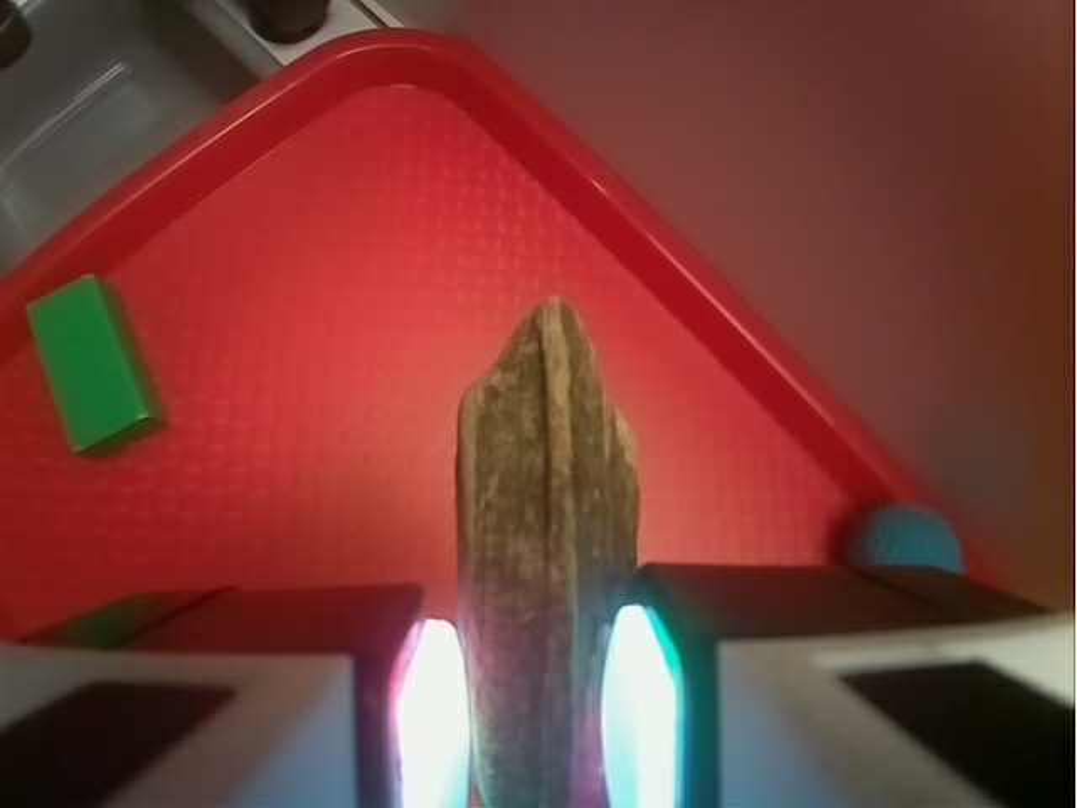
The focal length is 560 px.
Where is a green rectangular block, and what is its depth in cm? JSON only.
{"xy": [106, 399], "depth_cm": 19.3}
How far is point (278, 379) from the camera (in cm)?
21.4
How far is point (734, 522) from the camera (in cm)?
22.5
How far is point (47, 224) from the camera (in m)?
0.22
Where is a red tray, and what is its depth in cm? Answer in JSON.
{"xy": [334, 253], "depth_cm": 22.5}
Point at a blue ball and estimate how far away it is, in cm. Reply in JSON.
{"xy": [899, 534], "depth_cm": 21.0}
